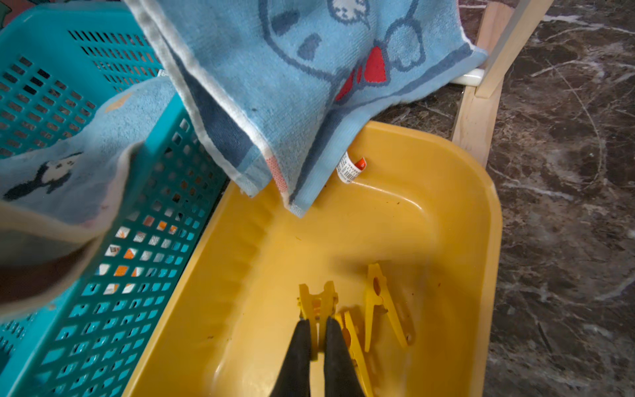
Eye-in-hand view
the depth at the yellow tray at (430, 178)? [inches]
6.2 in.
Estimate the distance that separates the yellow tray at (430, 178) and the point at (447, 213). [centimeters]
2.6 cm.
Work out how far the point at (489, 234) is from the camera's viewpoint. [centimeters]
11.3 cm.
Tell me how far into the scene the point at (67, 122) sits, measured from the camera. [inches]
9.9 in.
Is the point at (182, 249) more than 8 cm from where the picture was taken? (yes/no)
Yes.
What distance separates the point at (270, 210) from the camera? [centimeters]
19.5 cm.
